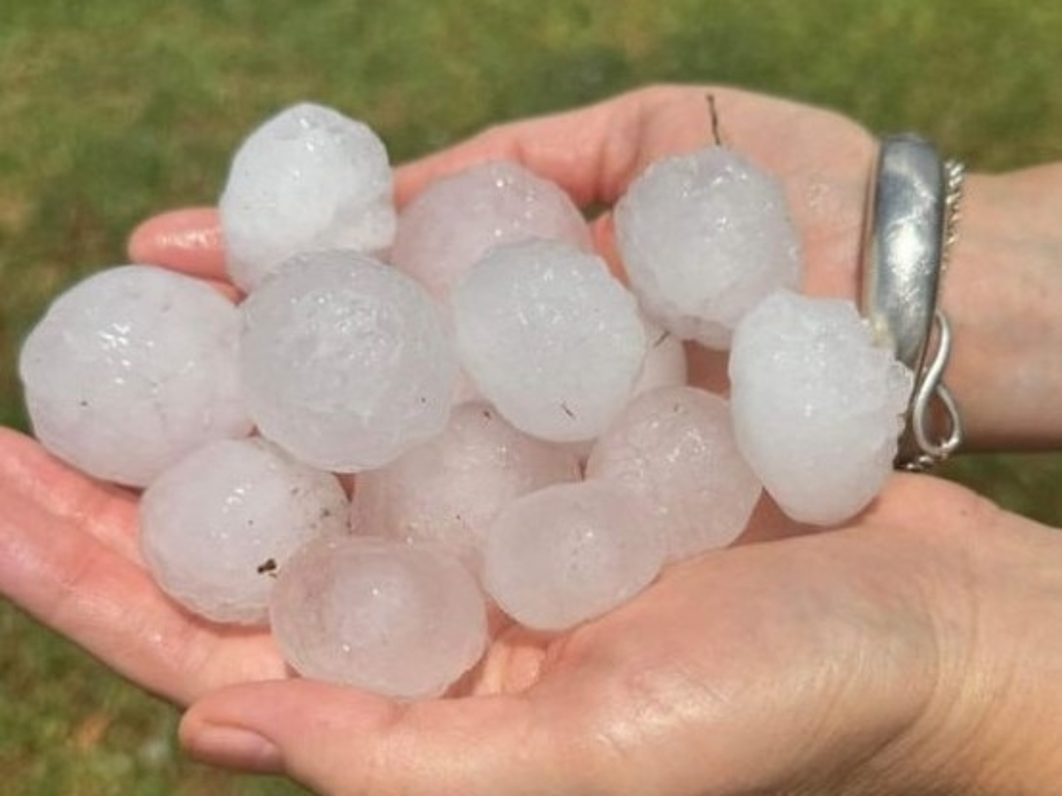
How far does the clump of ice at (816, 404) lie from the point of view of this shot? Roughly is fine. 43 cm.
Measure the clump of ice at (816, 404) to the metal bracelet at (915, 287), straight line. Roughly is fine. Looks like 4 cm.
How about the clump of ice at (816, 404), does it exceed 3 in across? No
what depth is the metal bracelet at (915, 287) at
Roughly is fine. Depth: 46 cm.
